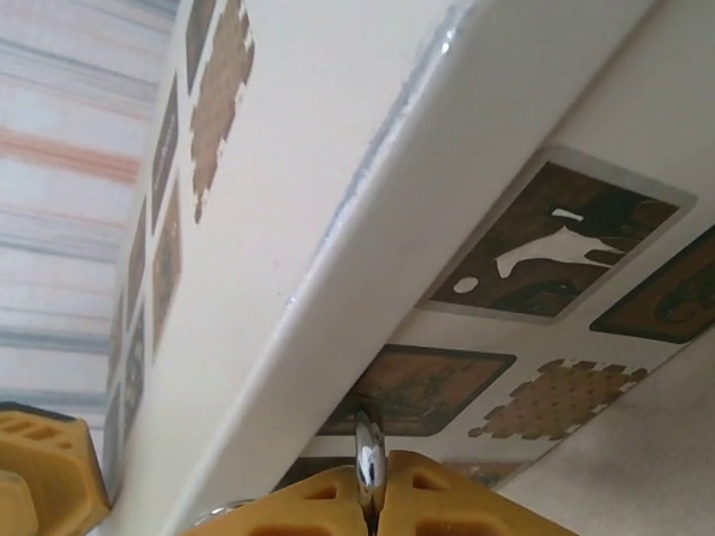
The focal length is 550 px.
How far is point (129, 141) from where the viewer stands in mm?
724

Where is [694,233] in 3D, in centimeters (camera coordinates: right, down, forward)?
(4.6, -0.5, 7.3)

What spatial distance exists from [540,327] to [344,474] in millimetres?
38

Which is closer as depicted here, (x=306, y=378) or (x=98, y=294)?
(x=306, y=378)

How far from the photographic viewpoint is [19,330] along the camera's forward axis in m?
0.67

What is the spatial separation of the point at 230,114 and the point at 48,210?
0.67 meters

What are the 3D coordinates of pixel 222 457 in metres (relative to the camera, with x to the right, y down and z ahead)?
(-0.020, 0.028, 0.080)

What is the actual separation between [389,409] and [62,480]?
0.12 meters

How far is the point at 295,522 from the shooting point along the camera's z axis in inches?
2.81

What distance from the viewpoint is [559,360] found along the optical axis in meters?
0.09

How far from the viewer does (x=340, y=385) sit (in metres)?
0.07

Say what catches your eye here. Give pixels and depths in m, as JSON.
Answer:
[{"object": "key", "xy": [368, 454], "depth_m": 0.080}, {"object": "box wall", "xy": [419, 382], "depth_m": 0.085}]

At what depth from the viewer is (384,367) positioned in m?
0.08

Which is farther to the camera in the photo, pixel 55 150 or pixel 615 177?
pixel 55 150

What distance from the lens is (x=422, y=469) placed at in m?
0.08

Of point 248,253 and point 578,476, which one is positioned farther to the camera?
point 578,476

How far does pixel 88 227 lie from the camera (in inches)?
27.72

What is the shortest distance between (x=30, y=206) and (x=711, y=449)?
745 mm
